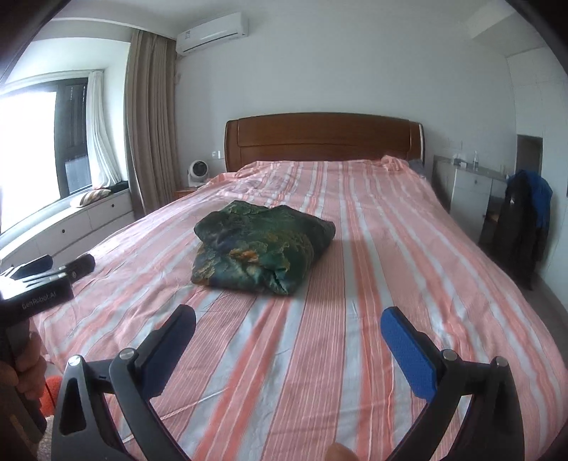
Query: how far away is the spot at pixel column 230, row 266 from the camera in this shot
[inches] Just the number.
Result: 17.3
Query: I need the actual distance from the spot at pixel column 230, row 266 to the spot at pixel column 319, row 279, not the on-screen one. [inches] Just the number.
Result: 7.6
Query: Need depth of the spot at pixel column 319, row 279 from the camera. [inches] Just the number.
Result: 18.8
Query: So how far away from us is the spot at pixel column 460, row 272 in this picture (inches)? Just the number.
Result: 17.3
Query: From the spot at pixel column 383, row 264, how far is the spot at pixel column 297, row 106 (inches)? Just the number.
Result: 66.0
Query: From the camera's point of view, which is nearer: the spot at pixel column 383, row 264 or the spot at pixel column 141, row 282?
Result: spot at pixel column 141, row 282
